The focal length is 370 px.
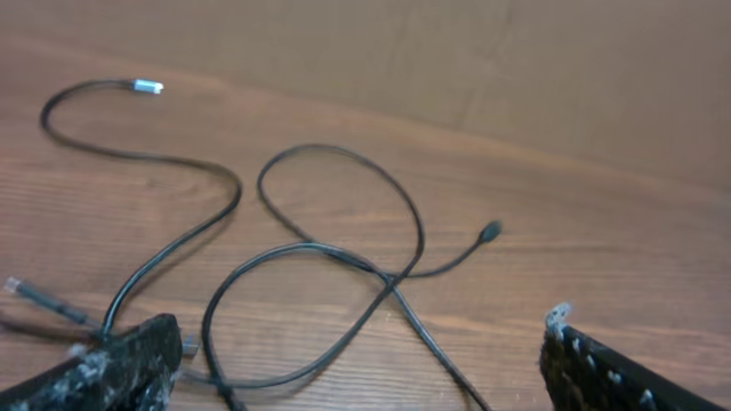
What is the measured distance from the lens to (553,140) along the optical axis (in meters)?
0.667

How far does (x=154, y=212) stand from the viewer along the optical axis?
292 millimetres

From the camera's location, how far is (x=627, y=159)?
718mm

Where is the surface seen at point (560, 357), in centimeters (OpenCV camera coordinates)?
(4.6, 3.6, 8.7)

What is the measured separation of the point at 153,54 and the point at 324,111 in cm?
23.8

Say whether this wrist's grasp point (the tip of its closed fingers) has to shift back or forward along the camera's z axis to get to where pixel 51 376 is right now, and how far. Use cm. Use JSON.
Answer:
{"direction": "back", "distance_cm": 3.4}

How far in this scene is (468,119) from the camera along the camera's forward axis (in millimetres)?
617

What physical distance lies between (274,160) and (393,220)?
0.465 ft

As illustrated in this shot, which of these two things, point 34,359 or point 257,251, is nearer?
point 34,359

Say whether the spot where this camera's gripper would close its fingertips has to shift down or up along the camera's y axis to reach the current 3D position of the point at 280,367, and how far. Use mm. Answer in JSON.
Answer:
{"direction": "down", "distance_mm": 65}

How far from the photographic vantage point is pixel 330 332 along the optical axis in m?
0.255

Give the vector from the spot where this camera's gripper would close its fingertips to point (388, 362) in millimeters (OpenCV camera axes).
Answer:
(16, 72, 154)

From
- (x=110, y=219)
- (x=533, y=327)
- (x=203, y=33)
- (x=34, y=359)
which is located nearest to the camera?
(x=34, y=359)

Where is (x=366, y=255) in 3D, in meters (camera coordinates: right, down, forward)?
(-0.001, 0.043, 0.325)

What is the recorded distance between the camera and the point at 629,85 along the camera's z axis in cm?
61.6

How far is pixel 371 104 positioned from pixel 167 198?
35.4cm

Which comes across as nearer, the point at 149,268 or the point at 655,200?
the point at 149,268

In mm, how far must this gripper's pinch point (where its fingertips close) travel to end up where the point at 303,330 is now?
167

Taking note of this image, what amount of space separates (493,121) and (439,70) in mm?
140

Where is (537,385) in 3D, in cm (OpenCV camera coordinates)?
(12.4, 13.1, 26.9)

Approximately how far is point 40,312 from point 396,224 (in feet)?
0.899

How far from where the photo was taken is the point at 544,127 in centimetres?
64.7

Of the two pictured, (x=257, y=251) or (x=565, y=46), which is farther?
(x=565, y=46)

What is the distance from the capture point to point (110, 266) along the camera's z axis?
24.5 centimetres

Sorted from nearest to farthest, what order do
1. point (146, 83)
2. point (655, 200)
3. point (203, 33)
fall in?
point (146, 83) < point (203, 33) < point (655, 200)

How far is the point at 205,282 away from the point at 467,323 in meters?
0.202

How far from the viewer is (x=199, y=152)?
371 millimetres
